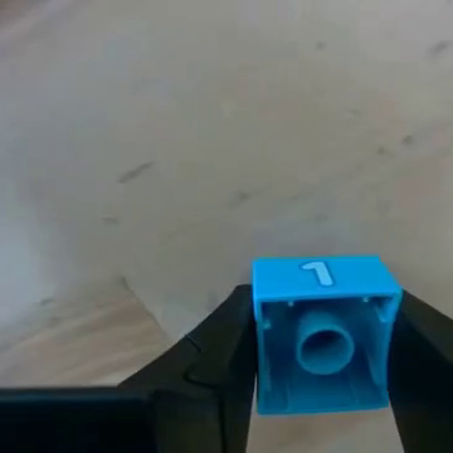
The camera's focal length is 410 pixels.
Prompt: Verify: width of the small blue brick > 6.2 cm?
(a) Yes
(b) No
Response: b

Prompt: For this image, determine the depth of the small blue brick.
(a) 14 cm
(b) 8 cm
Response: b

